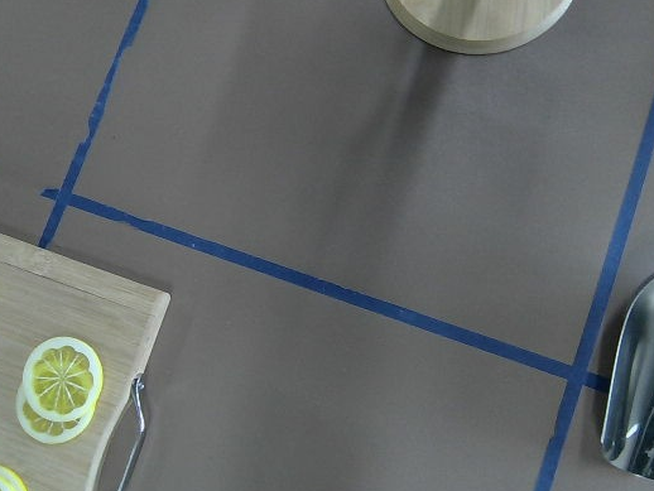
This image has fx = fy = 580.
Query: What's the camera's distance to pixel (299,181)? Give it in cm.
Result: 43.8 centimetres
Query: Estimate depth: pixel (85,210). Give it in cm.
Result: 44.6 centimetres
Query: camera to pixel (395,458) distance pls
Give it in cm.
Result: 40.4 centimetres
